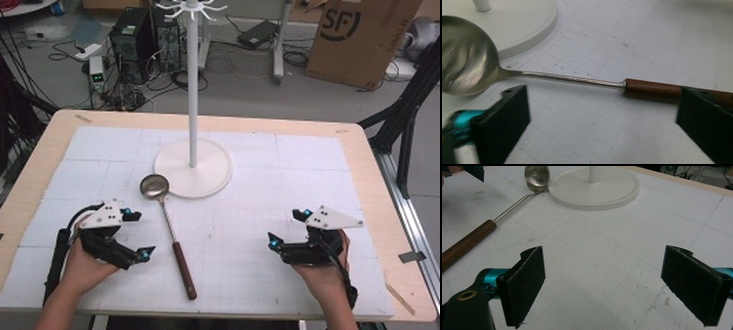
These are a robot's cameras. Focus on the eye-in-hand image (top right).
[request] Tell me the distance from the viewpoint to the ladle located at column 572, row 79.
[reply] 6.7 inches
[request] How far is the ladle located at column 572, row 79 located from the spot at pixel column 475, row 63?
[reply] 3.7 inches
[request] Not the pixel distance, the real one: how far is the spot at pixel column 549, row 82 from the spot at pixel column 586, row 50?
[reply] 2.6 inches
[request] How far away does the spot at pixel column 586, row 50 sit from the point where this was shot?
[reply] 8.2 inches
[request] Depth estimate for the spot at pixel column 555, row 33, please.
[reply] 8.9 inches
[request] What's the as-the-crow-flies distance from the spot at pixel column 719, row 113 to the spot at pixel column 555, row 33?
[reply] 8.0 inches
